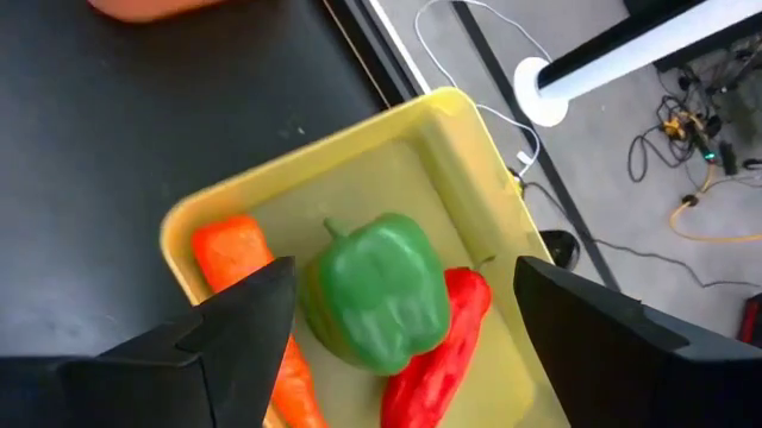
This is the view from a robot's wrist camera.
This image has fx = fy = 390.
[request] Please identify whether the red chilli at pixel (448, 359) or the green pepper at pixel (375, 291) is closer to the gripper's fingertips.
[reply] The green pepper
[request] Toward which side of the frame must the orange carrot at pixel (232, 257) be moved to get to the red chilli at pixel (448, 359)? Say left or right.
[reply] Right
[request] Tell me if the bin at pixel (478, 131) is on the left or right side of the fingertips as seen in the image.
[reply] Right
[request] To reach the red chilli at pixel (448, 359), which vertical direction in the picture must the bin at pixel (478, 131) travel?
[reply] Down
